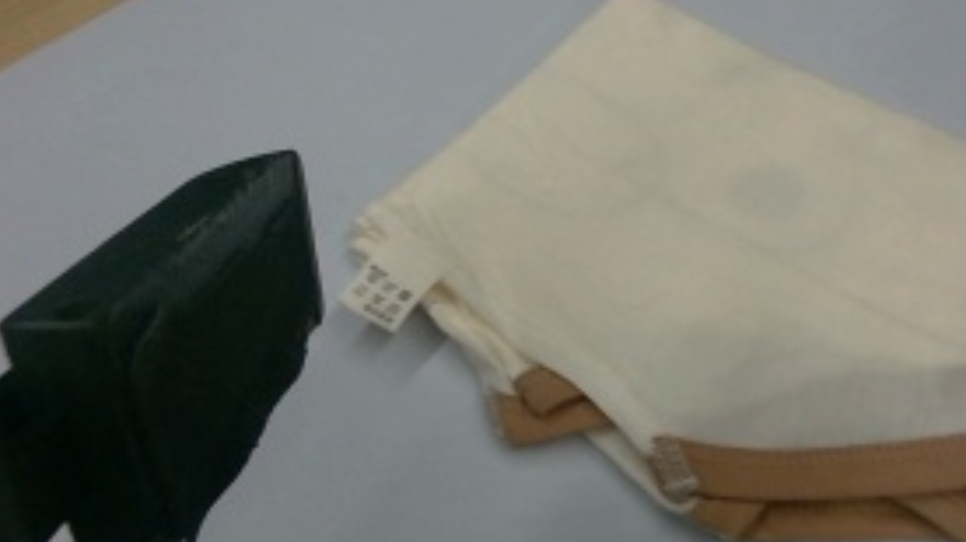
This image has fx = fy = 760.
[request] At what distance from the camera does the cream cloth appear, in centimeters?
[reply] Approximately 22.2 cm
[request] From this photo, how wide is the white care tag, in centimeters?
[reply] Approximately 2.6 cm
